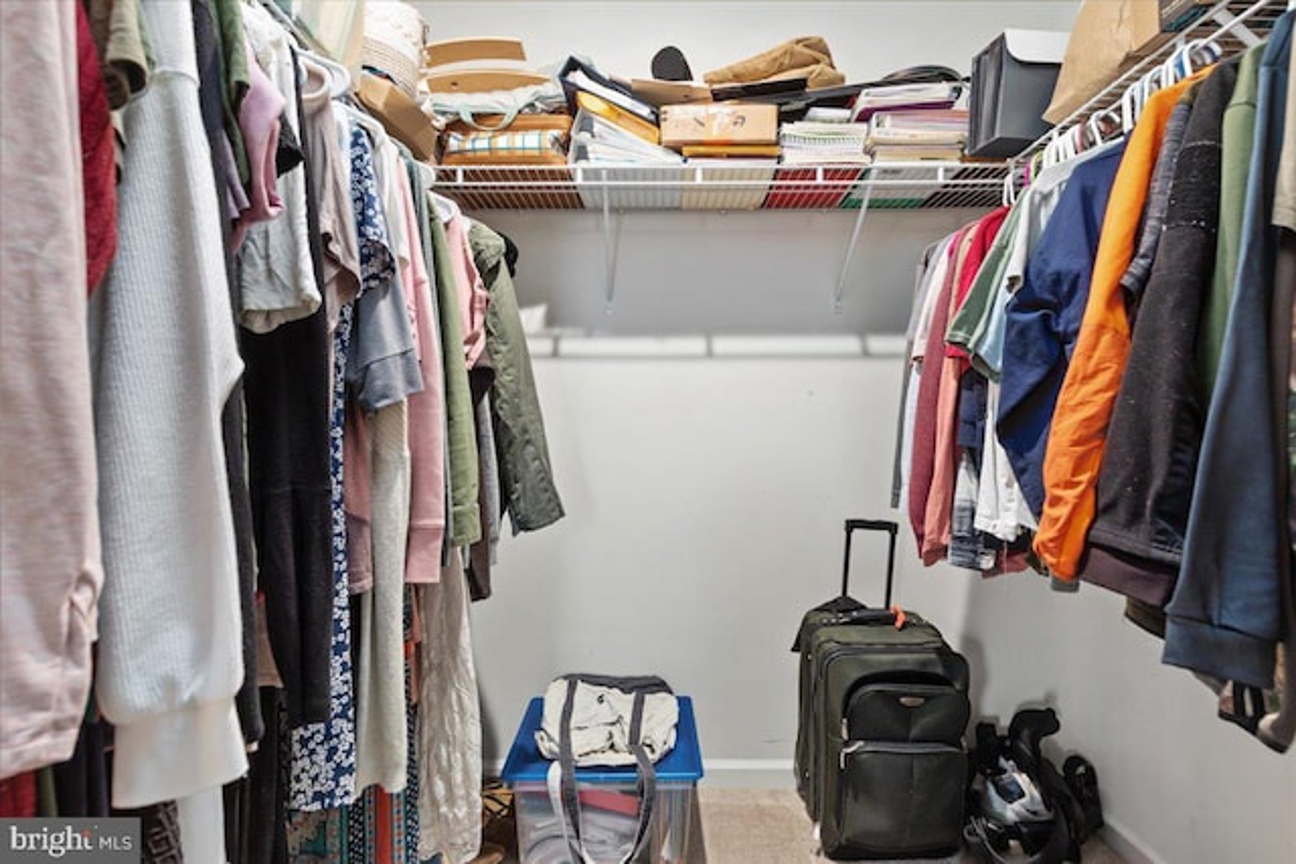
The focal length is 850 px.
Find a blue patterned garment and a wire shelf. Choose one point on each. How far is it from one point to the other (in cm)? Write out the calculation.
Blue patterned garment: at (337, 737), depth ≈ 127.1 cm
Wire shelf: at (723, 187), depth ≈ 226.5 cm
Gap in the image plane ≈ 130.3 cm
Depth gap = 226.5 - 127.1 = 99.4 cm
Total distance = √(gap in the image plane² + depth gap²) = √(130.3² + 99.4²) = 163.9 cm
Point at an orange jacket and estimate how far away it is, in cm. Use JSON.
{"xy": [1100, 353], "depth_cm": 126.4}
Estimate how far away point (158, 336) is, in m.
0.838
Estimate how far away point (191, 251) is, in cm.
85.4
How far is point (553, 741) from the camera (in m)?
2.155
